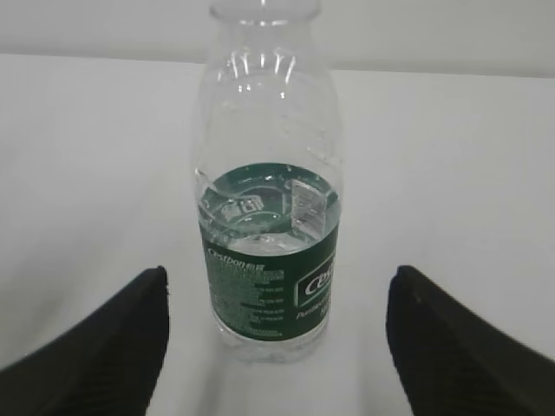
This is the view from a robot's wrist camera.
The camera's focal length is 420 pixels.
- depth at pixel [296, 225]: 15 cm
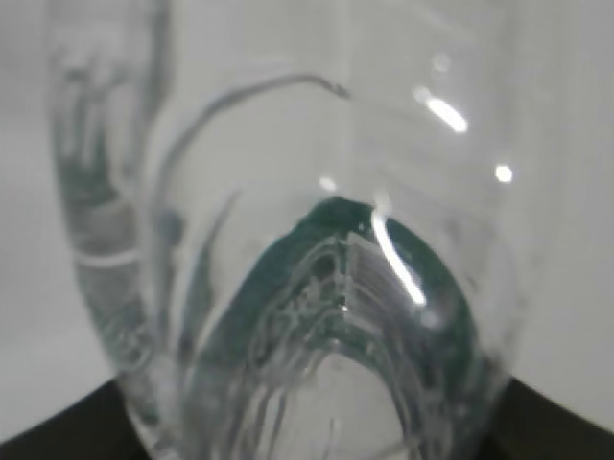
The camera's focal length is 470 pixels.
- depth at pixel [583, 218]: 37 cm
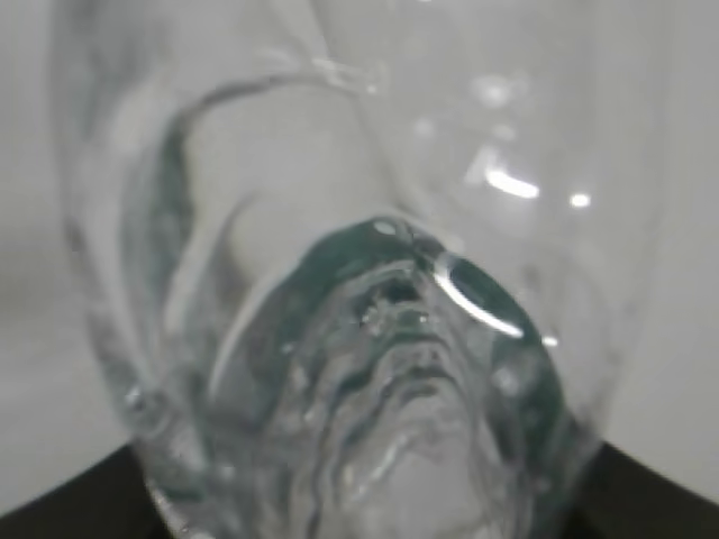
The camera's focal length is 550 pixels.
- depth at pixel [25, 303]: 18 cm
